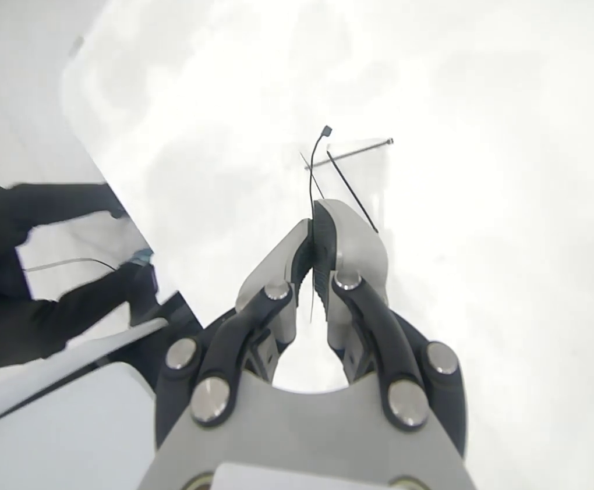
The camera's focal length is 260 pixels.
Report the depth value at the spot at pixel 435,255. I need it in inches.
9.5 in

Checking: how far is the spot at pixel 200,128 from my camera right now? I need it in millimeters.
296 mm

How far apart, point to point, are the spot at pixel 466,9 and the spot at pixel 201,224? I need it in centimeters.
33.7 cm

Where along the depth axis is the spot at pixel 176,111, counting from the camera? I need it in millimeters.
300 mm

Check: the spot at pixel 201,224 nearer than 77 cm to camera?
yes

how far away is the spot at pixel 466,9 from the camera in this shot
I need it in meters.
0.189 m

